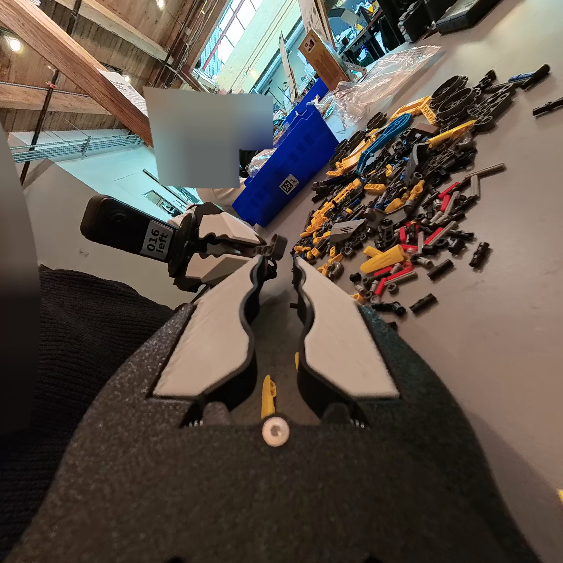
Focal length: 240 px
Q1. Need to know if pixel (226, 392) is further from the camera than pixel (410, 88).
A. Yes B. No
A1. B

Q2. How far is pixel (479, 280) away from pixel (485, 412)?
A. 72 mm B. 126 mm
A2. A

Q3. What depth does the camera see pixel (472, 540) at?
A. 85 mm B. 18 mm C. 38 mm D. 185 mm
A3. C

